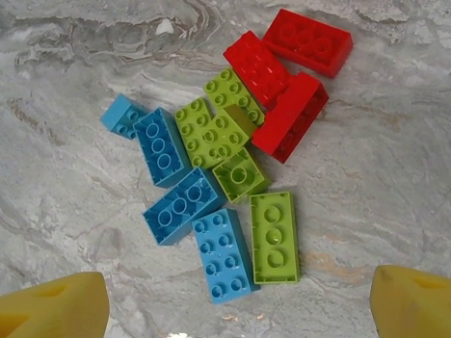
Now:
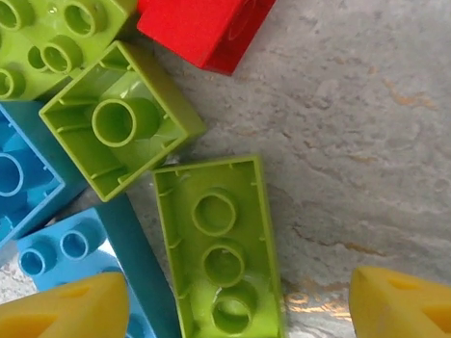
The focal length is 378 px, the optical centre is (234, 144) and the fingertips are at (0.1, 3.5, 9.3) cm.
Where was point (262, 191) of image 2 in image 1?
[290, 204]
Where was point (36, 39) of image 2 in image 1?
[214, 145]
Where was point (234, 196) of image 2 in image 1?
[280, 208]
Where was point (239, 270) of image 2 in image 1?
[280, 239]
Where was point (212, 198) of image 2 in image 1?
[271, 208]
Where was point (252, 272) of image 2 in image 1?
[286, 242]
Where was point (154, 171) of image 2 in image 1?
[250, 195]
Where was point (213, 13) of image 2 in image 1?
[276, 139]
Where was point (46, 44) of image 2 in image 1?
[220, 147]
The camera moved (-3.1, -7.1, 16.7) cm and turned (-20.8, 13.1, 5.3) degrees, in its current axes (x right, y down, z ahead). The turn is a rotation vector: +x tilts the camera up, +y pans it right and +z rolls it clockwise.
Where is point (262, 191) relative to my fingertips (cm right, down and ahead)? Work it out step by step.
In image 1: (290, 204)
Lens distortion: small
Without the rotation = (290, 204) rotated by (20.8, -13.1, -5.3) degrees = (201, 63)
Disparity in y = 63 - 191 = -128 px
Pixels from centre = 63 - 144 = -81 px
Depth = (focal length * move down - pixels from centre * move ahead) / disparity = (378 * (-7.1) - (-81) * 16.7) / (-128) = (-2683.8 - (-1352.7)) / (-128) = -1331.1 / (-128) = 10.4 cm
Right of the camera = (x - centre x) * depth / focal length = (262 - 234) * 10.4 / 378 = 0.8 cm
Down from the camera = (y - centre y) * depth / focal length = (191 - 144) * 10.4 / 378 = 1.3 cm
Offset = (right, down, depth) - fingertips = (0.8, 1.3, 10.4) - (0.1, 3.5, 9.3) = (0.7, -2.2, 1.1) cm
Between the fingers? no
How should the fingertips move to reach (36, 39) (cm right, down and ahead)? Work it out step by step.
In image 1: (214, 145)
Lens distortion: small
Without the rotation = (214, 145) rotated by (20.8, -13.1, -5.3) degrees = (113, 5)
Disparity in x = 113 - 36 = 77 px
Pixels from centre = 113 - 234 = -121 px
Depth = (focal length * move right - pixels from centre * move ahead) / disparity = (378 * (-3.1) - (-121) * 16.7) / 77 = (-1171.8 - (-2020.7)) / 77 = 848.9 / 77 = 11.0 cm
Right of the camera = (x - centre x) * depth / focal length = (36 - 234) * 11.0 / 378 = -5.8 cm
Down from the camera = (y - centre y) * depth / focal length = (39 - 144) * 11.0 / 378 = -3.1 cm
Offset = (right, down, depth) - fingertips = (-5.8, -3.1, 11.0) - (0.1, 3.5, 9.3) = (-5.9, -6.6, 1.7) cm
Between the fingers? no
